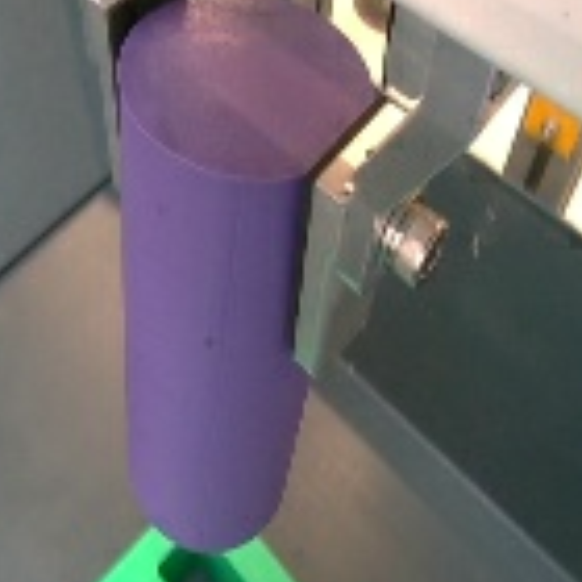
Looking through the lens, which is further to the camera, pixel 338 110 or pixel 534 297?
pixel 534 297

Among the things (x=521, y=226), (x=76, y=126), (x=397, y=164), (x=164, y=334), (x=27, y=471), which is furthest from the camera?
(x=76, y=126)

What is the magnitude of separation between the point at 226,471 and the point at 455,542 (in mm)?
334

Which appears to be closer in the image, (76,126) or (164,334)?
(164,334)

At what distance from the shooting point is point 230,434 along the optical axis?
0.482ft

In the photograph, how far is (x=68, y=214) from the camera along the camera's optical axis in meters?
0.559

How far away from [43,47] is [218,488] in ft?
1.487

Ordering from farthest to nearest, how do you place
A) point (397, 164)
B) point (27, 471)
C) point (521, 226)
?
point (27, 471)
point (521, 226)
point (397, 164)

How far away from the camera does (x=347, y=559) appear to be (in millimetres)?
431

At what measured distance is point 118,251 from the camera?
0.544m

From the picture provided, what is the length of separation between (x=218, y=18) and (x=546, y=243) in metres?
0.287

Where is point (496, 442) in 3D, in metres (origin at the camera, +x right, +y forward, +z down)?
(0.134, 0.446, 0.076)

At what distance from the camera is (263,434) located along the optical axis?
0.152 meters

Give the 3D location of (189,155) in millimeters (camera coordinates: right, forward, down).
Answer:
(-18, 112, -17)

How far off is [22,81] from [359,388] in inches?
12.86

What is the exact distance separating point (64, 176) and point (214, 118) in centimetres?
47.7

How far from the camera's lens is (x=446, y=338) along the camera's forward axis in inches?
17.45

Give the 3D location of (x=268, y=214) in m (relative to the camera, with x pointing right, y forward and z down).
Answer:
(-0.004, 0.116, -0.010)

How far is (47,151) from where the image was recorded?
1.777 feet

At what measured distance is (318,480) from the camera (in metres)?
0.458

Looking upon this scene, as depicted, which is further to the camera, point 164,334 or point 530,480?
point 530,480

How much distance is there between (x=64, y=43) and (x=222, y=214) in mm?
483

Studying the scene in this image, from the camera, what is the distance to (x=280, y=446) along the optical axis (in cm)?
16.0
